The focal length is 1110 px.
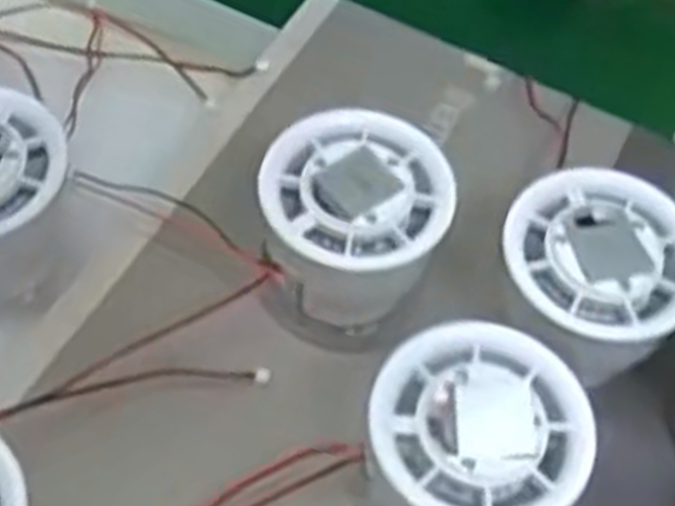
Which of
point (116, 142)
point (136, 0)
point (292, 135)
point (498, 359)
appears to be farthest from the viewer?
point (136, 0)

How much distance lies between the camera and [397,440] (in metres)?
0.293

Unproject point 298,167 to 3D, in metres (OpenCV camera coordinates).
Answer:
(-0.012, -0.026, 0.333)

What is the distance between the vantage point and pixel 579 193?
1.101 ft

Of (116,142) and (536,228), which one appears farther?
(116,142)

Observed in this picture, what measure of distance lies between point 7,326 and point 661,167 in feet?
0.785

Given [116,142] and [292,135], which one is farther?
[116,142]

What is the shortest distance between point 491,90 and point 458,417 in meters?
0.173

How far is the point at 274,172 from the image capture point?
33.2 cm

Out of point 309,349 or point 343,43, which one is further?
point 343,43

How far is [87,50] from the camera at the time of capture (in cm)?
42.2

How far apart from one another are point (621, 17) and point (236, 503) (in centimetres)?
29.5

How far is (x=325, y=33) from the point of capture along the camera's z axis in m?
0.435

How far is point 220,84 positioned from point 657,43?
0.203m

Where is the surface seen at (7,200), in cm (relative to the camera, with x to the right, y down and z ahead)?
(-9.7, -1.6, 32.6)

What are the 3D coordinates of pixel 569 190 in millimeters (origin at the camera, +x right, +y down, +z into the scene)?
(70, -19, 336)

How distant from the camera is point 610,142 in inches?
16.28

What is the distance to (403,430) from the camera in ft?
0.955

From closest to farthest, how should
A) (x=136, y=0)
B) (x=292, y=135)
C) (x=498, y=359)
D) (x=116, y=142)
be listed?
(x=498, y=359)
(x=292, y=135)
(x=116, y=142)
(x=136, y=0)

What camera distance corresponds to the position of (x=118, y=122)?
15.93 inches

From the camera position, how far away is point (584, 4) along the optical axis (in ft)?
1.647

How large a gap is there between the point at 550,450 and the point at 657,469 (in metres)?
0.065
